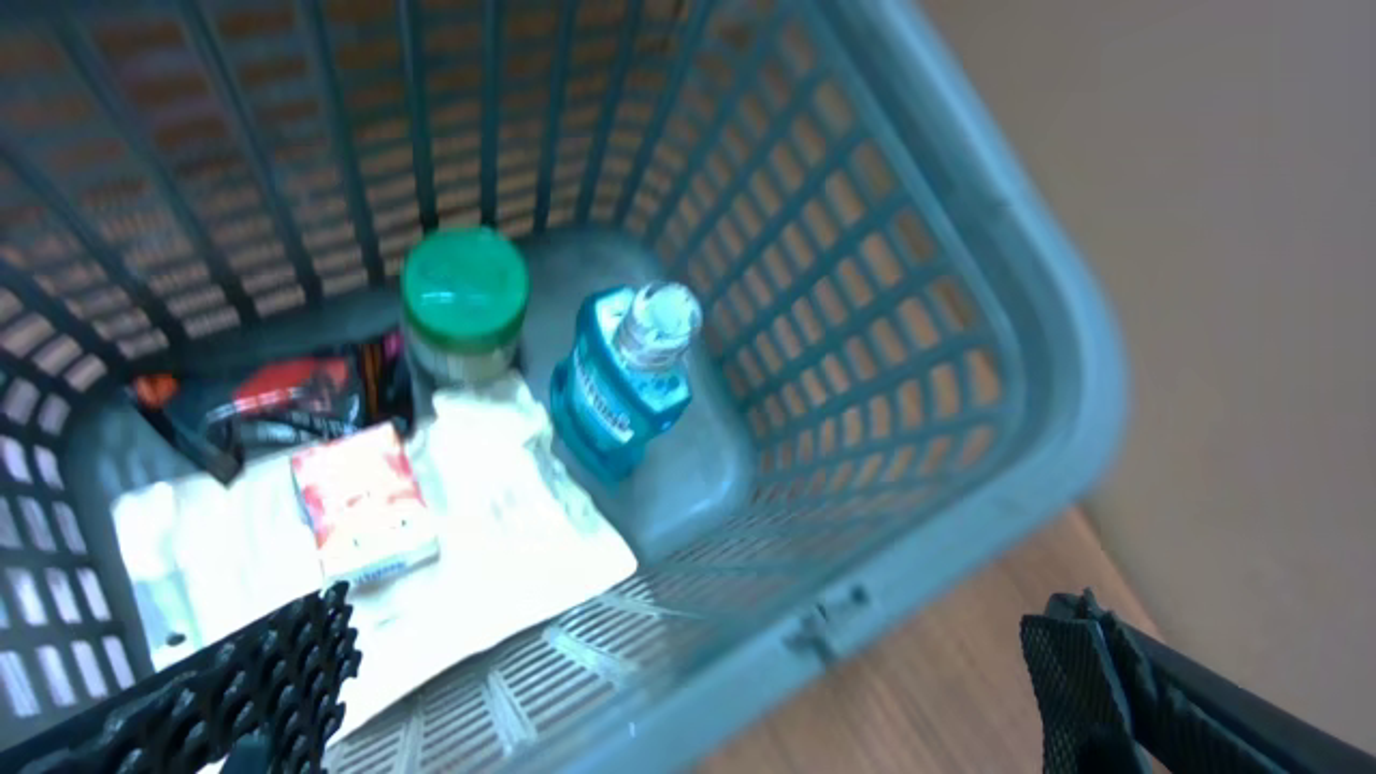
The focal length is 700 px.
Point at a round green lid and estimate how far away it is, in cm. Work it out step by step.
Pixel: (465, 280)
Edges: (465, 228), (465, 353)
Apparent size = 353 - 228 = 125 px
Physical size ≈ 6.7 cm
Distance = focal length * physical size / apparent size = 700 * 6.7 / 125 = 37.5 cm
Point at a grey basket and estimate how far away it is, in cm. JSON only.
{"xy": [246, 140], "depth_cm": 28.8}
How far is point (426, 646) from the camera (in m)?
0.351
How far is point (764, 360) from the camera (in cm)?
42.0
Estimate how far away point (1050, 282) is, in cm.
25.7
